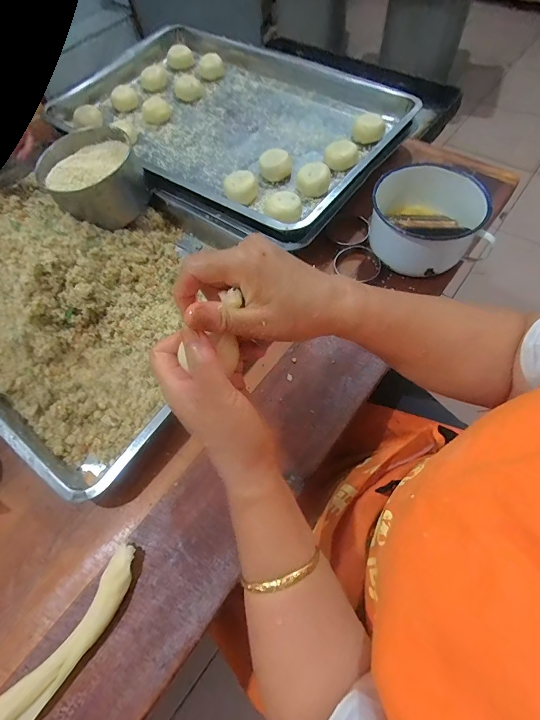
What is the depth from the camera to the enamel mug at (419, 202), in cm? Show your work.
Edges: (367, 238), (494, 238)
Physical size parallel to the image plane ≈ 18.2 cm
Size in the image = 494 - 367 = 127 px
Focal length ≈ 380 px
Depth = focal length * physical size / size in the image = 380 * 18.2 / 127 = 54.5 cm
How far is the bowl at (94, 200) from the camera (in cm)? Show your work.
Edges: (35, 178), (144, 178)
Physical size parallel to the image plane ≈ 16.4 cm
Size in the image = 144 - 35 = 109 px
Depth = focal length * physical size / size in the image = 380 * 16.4 / 109 = 57.2 cm
